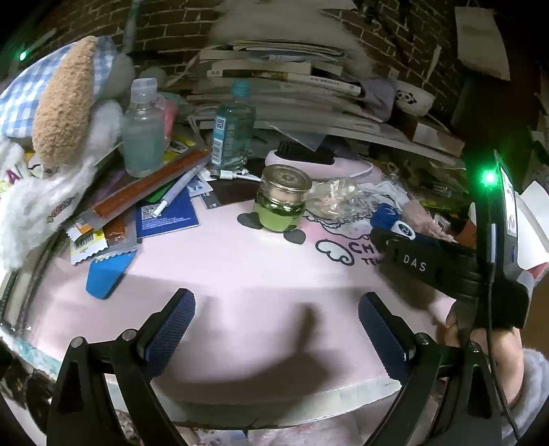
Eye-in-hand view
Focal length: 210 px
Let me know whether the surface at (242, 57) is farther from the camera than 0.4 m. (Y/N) N
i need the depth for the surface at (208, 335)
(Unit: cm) 11.5 cm
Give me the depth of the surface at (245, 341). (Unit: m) 0.118 m
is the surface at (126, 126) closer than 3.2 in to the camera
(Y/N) N
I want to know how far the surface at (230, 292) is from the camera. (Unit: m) 0.141 m
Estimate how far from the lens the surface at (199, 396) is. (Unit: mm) 86 mm
